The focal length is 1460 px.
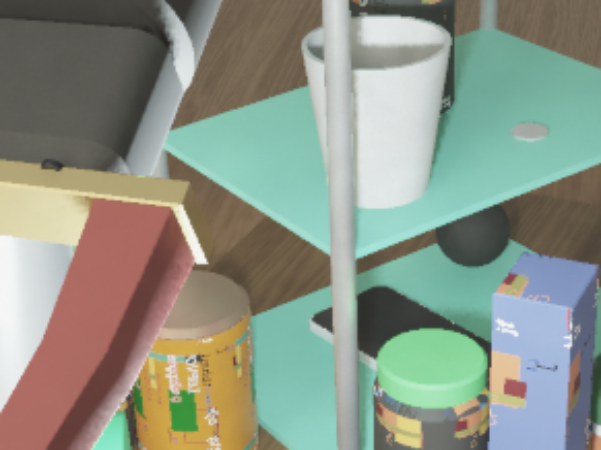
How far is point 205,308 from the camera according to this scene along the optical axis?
2.762ft

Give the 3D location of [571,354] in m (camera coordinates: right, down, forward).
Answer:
(0.126, 0.061, 0.704)

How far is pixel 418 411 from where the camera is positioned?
76.5cm

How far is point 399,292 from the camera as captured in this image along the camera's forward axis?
1052 mm

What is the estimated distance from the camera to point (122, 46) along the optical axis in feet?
0.95

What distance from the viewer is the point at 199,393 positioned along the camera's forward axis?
0.84 m

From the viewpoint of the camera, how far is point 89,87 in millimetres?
284

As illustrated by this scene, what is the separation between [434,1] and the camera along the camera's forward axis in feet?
2.88

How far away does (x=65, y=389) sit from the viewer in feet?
0.83

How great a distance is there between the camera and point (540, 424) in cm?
72.9
